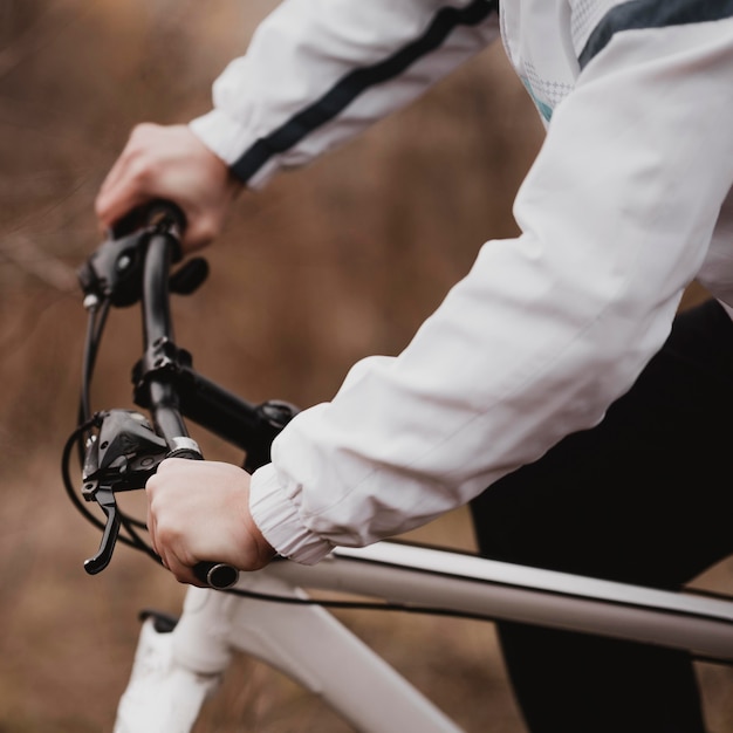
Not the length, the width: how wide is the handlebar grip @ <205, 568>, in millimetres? About 31 mm.
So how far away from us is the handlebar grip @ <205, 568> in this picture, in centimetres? About 122.2 cm.
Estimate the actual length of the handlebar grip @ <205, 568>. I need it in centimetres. About 12.2 cm.
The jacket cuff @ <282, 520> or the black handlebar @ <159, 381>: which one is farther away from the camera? The black handlebar.
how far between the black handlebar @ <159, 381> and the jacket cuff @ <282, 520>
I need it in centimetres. About 26.7 cm.
